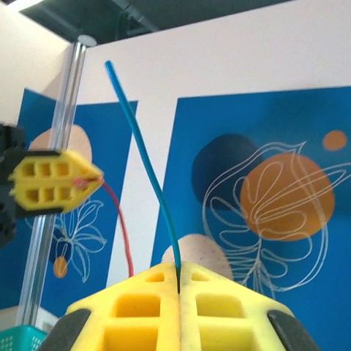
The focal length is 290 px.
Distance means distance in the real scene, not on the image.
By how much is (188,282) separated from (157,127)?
64.3 cm

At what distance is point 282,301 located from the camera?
0.49m

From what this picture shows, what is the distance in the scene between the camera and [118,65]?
0.81 m

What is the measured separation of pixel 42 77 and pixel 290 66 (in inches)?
26.59

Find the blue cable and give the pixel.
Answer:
[149, 169]

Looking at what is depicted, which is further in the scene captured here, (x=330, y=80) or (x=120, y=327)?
(x=330, y=80)

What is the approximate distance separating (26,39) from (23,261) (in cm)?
62.9

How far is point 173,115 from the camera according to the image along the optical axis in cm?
68.1

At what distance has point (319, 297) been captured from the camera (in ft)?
1.52

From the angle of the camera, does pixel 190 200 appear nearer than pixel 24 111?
Yes

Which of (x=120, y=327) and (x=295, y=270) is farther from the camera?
(x=295, y=270)

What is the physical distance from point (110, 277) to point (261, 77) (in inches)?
22.70

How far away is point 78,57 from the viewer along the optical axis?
883mm

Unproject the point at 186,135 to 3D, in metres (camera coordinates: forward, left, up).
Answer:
(0.650, -0.026, 0.090)

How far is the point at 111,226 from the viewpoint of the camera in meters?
0.73

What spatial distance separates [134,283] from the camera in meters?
0.08

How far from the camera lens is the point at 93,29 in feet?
11.62

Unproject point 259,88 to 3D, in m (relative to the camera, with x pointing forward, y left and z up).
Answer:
(0.573, -0.169, 0.173)
